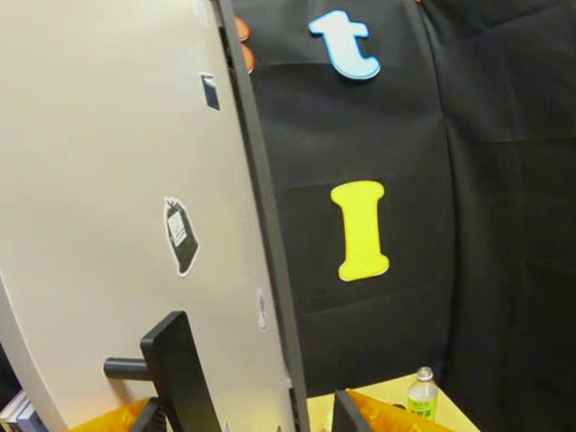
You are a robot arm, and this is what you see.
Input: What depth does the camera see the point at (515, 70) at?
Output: Close to 0.749 metres.
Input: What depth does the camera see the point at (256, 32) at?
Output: Close to 0.896 metres.
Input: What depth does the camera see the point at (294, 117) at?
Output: Close to 0.925 metres.
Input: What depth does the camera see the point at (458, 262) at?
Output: Close to 1.023 metres.
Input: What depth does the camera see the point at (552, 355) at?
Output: Close to 0.739 metres.
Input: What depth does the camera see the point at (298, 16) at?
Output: Close to 0.911 metres.
